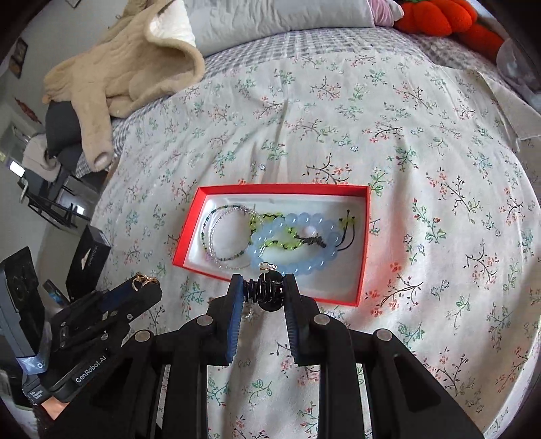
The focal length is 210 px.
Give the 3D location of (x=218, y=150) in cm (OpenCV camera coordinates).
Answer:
(-7.6, -12.9, 32.2)

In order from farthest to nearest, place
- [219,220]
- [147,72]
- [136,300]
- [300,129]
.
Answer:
[147,72]
[300,129]
[219,220]
[136,300]

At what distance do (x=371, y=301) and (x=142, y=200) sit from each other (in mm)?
404

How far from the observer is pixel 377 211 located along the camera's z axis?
0.641 ft

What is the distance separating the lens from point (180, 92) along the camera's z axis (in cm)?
40.4

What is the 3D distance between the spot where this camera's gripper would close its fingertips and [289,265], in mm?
43

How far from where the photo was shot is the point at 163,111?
45.4 cm

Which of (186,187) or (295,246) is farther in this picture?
(186,187)

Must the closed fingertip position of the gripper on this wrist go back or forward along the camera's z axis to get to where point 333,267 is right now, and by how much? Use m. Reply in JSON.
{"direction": "forward", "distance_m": 0.025}

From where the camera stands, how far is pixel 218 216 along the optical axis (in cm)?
22.1

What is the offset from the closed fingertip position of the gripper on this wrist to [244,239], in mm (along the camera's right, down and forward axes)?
(-21, -26, 72)

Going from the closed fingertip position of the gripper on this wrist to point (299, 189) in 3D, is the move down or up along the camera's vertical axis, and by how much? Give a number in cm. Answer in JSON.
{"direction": "up", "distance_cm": 7.1}

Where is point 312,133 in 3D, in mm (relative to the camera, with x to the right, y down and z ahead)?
(66, -131, 259)

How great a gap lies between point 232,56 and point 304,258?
0.592 metres

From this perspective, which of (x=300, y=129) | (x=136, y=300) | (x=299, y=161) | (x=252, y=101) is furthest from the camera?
(x=252, y=101)

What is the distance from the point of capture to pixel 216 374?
0.621 ft

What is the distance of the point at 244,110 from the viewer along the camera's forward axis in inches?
14.45

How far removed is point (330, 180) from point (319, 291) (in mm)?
132

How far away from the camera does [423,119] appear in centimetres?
21.4

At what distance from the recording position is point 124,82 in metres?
0.609

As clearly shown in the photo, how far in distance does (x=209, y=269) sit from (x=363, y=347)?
166 mm

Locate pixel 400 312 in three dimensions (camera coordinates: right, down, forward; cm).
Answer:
(12.5, 7.7, 14.9)

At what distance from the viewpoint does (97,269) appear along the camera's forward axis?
34.7cm

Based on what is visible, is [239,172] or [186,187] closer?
[239,172]

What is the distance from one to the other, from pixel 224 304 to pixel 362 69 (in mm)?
412

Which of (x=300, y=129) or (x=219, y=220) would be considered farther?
(x=300, y=129)

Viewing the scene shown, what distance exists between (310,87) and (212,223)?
30.2 cm
